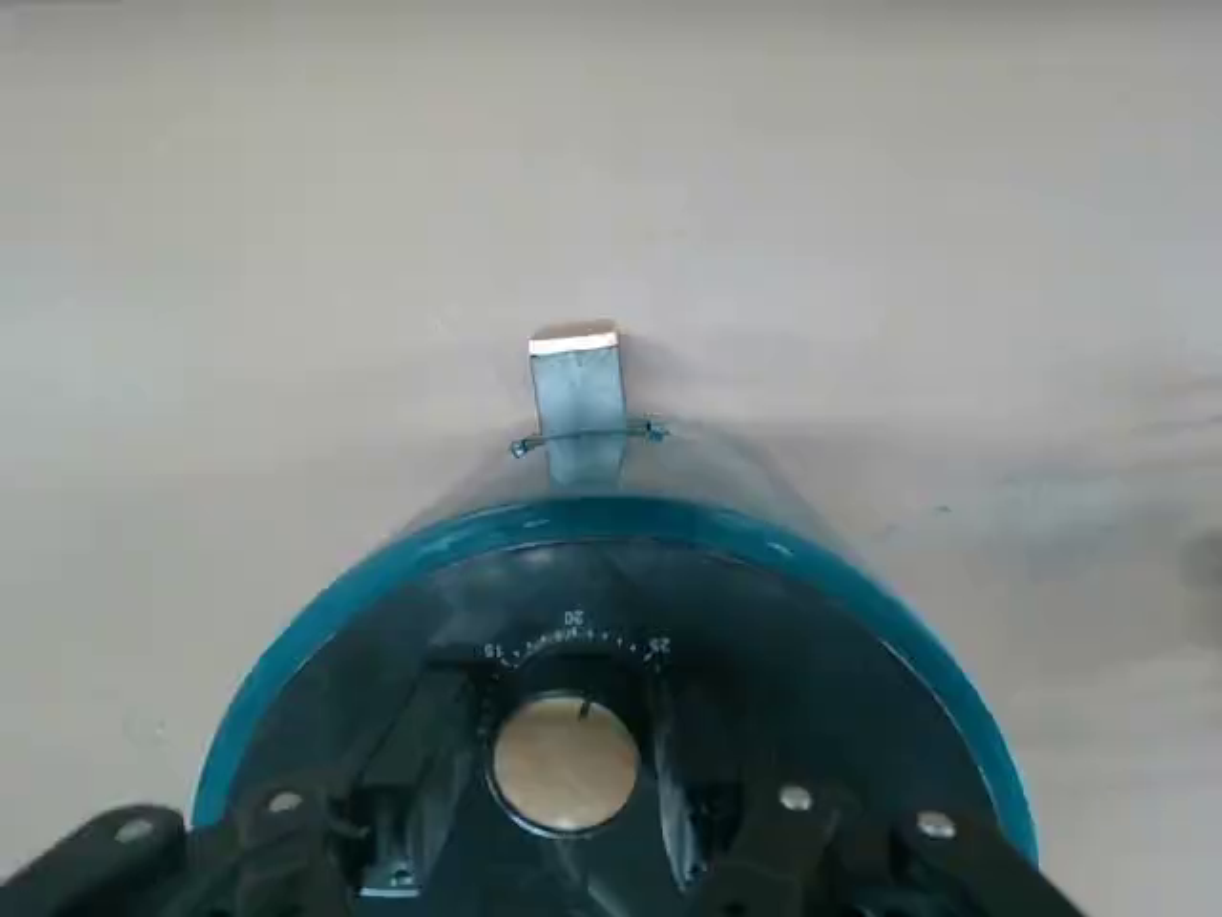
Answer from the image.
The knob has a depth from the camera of 6 inches.
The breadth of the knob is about 1 inch.
